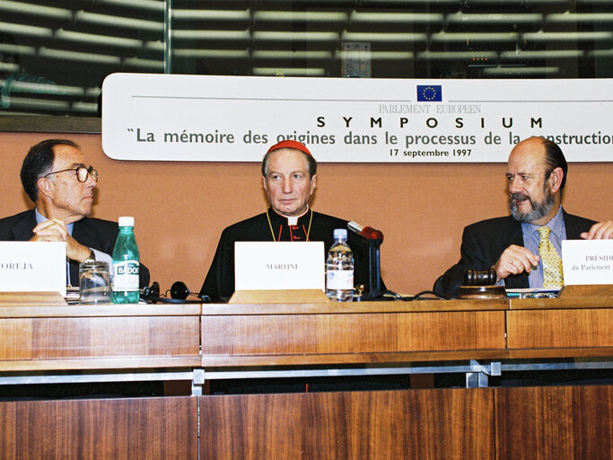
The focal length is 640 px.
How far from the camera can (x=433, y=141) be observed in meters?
3.23

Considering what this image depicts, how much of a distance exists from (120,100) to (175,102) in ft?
0.84

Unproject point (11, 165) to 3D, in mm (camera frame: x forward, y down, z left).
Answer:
(3045, -307, 1414)

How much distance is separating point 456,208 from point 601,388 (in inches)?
67.9

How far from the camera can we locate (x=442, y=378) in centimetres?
171

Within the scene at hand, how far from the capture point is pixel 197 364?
62.9 inches

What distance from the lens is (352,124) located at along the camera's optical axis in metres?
3.19

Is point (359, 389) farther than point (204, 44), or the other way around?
point (204, 44)

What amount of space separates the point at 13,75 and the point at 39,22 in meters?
0.32

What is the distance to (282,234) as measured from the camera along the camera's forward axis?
297 cm

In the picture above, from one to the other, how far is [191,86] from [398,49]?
1116 millimetres

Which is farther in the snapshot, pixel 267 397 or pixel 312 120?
pixel 312 120

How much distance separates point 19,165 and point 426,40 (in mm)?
2175

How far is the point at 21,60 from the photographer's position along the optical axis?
125 inches

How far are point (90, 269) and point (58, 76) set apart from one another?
173 cm

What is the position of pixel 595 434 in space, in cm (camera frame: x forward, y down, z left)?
(165, 52, -74)

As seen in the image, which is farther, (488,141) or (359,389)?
(488,141)

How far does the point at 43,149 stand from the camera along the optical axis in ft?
8.57

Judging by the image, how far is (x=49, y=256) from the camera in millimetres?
1663

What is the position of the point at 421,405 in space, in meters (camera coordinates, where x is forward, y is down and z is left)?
(1.62, 0.44, -0.29)

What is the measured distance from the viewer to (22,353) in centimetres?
155
